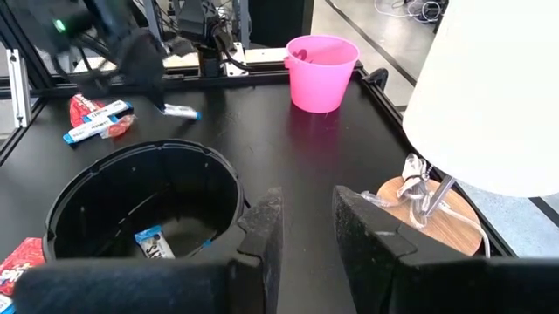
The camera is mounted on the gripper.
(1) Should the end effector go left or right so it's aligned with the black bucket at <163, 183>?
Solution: Left, no doubt.
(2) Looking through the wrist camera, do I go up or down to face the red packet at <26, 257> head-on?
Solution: It's down.
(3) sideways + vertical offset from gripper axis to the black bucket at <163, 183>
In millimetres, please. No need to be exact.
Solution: It's 156 millimeters left and 104 millimeters down in the gripper's frame.
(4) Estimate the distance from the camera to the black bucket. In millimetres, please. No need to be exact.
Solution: Estimated at 360 millimeters.
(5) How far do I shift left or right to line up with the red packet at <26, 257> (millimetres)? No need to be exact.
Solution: Looks like 326 millimeters left.
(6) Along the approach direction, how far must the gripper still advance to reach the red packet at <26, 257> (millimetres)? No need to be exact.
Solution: Around 189 millimeters to go.
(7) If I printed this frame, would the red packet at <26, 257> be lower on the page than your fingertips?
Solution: Yes.
